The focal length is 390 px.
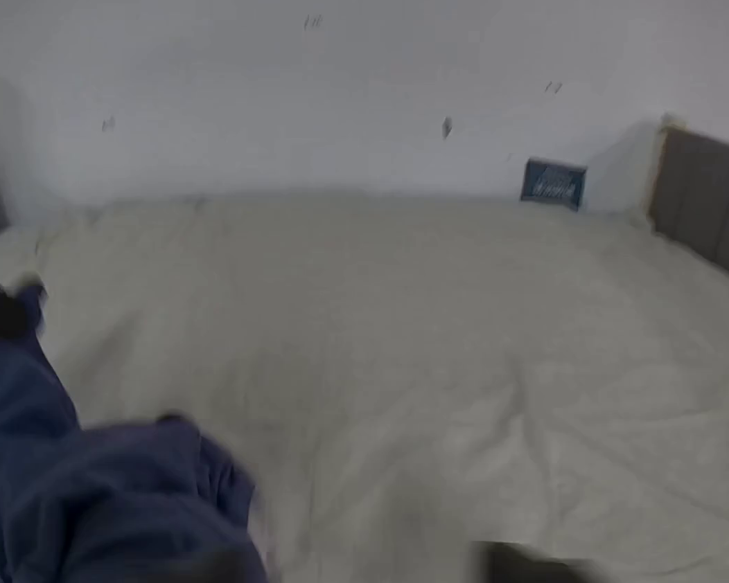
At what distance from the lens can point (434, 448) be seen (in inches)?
10.77

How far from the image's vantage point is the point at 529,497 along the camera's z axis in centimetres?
23.3

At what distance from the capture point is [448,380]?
34.0 centimetres

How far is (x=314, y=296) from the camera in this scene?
0.466 meters

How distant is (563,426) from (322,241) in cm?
44.4

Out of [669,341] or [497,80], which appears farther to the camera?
[497,80]

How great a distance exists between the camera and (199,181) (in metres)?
1.087

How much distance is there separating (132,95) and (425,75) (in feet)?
2.698

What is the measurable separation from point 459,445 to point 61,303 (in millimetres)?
550

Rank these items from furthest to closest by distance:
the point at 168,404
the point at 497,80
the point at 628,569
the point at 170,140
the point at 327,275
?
the point at 170,140, the point at 497,80, the point at 327,275, the point at 168,404, the point at 628,569

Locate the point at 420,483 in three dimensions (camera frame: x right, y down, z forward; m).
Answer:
(0.040, 0.132, 0.247)

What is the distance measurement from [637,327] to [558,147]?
696 millimetres

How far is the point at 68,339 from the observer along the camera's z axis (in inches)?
15.14

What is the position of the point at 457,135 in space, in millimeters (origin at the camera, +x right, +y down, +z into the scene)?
(236, -414, 972)

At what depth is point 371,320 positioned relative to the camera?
0.423m

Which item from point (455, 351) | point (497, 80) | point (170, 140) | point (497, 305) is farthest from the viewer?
point (170, 140)

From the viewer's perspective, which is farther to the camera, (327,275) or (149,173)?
(149,173)

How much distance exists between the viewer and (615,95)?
848mm

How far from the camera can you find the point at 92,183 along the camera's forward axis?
1102mm

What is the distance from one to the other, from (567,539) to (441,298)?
30.8 cm

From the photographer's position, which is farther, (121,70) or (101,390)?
(121,70)

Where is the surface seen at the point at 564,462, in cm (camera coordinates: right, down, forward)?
(15.5, 12.5, 25.6)

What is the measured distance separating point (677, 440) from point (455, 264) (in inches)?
14.42
